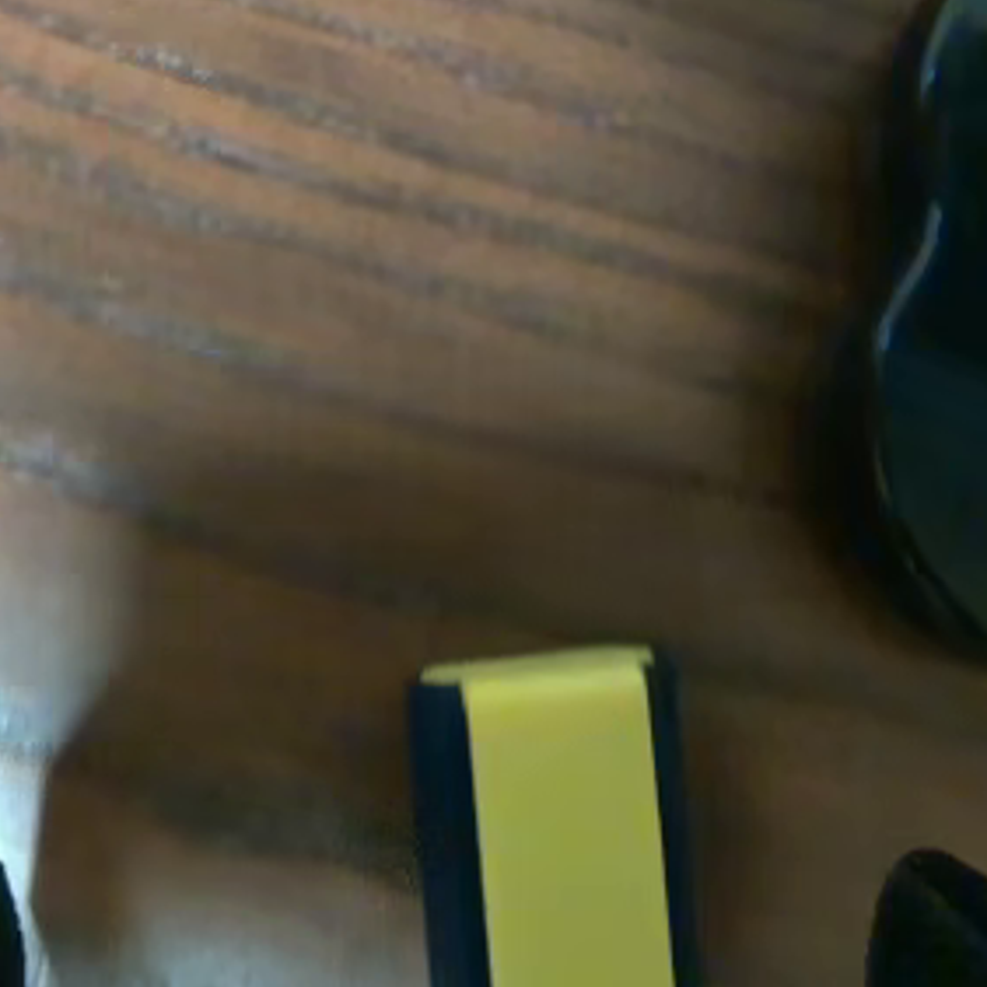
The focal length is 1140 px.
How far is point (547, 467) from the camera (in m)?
0.11
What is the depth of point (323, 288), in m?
0.11
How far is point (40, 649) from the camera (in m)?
0.11
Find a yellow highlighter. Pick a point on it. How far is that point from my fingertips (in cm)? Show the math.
Where the fingertips would meet: pixel (431, 944), depth ~ 9.5 cm
Yellow highlighter: pixel (551, 771), depth ~ 9.6 cm
Ahead = object depth - fingertip depth = 9.6 - 9.5 = 0.1 cm
Right of the fingertips ~ 1.0 cm
Down from the fingertips ~ -1.4 cm
Distance = sqrt(ahead**2 + right**2 + down**2) = sqrt(0.1**2 + 1.0**2 + (-1.4)**2) = 1.7 cm
